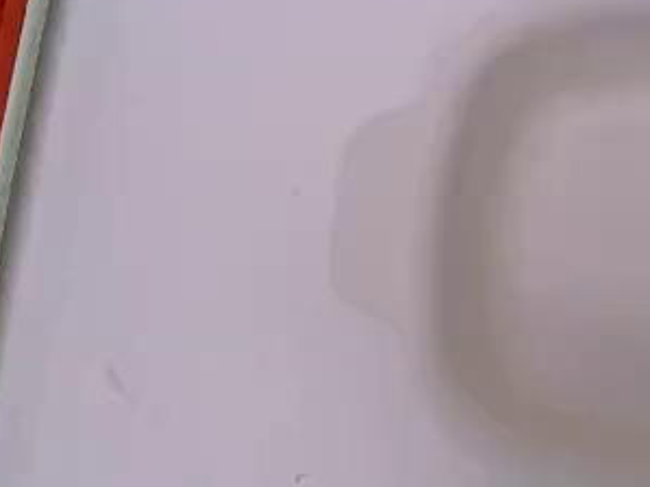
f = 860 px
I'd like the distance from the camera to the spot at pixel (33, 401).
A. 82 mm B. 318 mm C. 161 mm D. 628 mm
B.
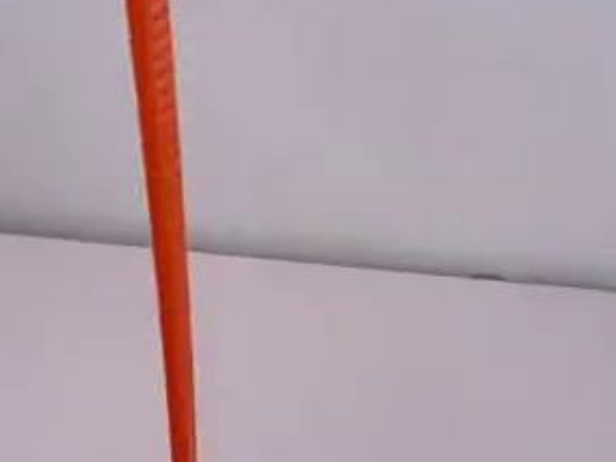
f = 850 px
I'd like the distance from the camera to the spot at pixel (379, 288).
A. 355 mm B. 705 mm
B.
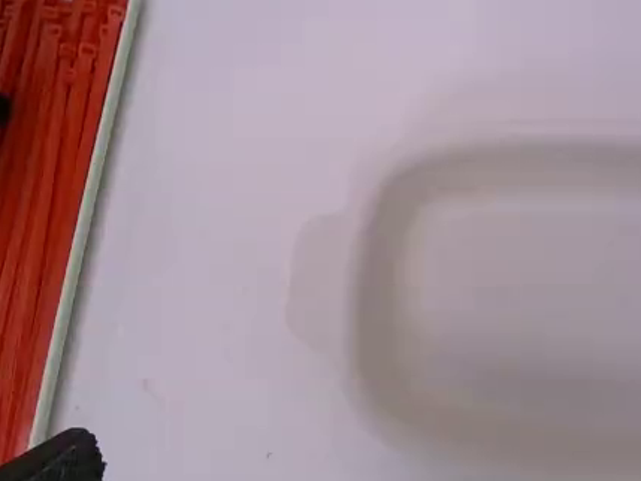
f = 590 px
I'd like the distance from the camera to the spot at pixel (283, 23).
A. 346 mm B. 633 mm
A.
